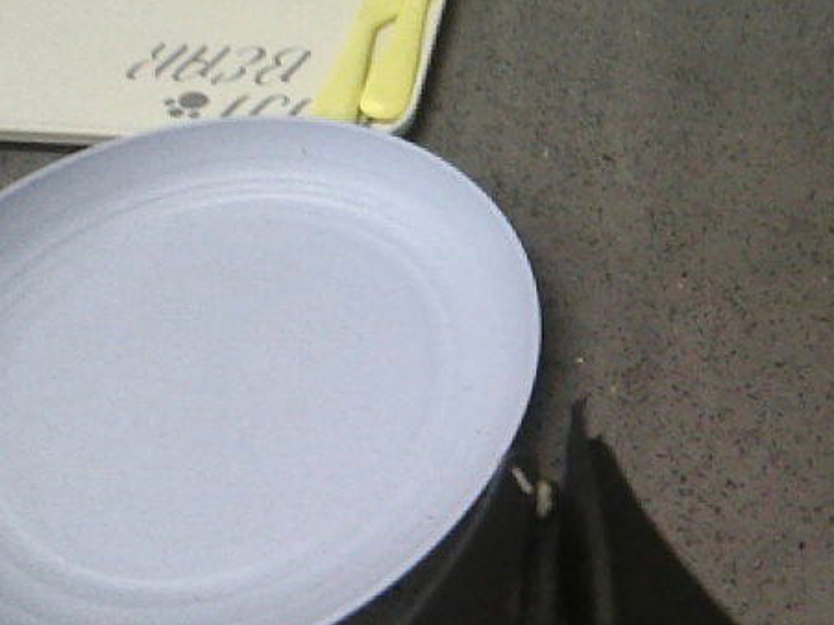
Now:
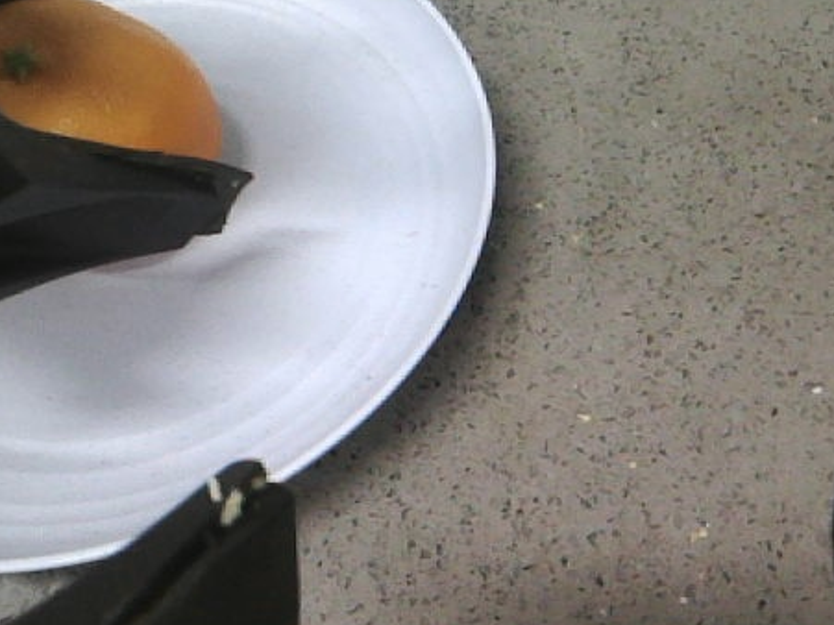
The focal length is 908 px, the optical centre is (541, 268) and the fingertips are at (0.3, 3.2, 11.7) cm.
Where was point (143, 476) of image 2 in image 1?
[231, 609]
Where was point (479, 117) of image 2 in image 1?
[526, 287]
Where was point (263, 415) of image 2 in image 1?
[337, 553]
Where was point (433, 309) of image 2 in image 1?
[487, 454]
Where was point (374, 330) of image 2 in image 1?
[435, 473]
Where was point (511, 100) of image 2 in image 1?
[553, 269]
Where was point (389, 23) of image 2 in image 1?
[447, 209]
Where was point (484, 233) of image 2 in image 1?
[530, 388]
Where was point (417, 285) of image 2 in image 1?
[472, 433]
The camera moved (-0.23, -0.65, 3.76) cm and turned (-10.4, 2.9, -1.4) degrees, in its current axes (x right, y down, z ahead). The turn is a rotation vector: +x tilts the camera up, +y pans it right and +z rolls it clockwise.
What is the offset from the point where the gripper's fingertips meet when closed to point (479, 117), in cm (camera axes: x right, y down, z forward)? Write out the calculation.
Same point in image 1: (526, 287)
Lens distortion: small
Without the rotation = (526, 287) rotated by (10.4, -2.9, 1.4) degrees = (481, 120)
Disparity in y = 120 − 117 = 3 px, too small to triangulate
Estimated depth ≈ 27.4 cm
Right of the camera = (x − centre x) × depth ÷ focal length = (479 − 541) × 27.4 ÷ 908 = -1.9 cm
Down from the camera = (y − centre y) × depth ÷ focal length = (117 − 268) × 27.4 ÷ 908 = -4.6 cm
Offset = (right, down, depth) − fingertips = (-1.9, -4.6, 27.4) − (0.3, 3.2, 11.7) = (-2.2, -7.8, 15.7) cm
Between the fingers? no
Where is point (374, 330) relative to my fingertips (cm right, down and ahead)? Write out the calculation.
Same point in image 1: (435, 473)
Lens distortion: small
Without the rotation = (435, 473) rotated by (10.4, -2.9, 1.4) degrees = (388, 303)
Disparity in y = 303 − 330 = -27 px
Pixels from centre = 303 − 268 = 35 px
Depth = (focal length × move down − pixels from centre × move ahead) ÷ disparity = (908 × (-0.65) − 35 × 3.76) ÷ (-27) = (-590.2 − 131.6) ÷ (-27) = -721.8 ÷ (-27) = 26.7 cm
Right of the camera = (x − centre x) × depth ÷ focal length = (374 − 541) × 26.7 ÷ 908 = -4.9 cm
Down from the camera = (y − centre y) × depth ÷ focal length = (330 − 268) × 26.7 ÷ 908 = 1.8 cm
Offset = (right, down, depth) − fingertips = (-4.9, 1.8, 26.7) − (0.3, 3.2, 11.7) = (-5.2, -1.4, 15.0) cm
Between the fingers? no
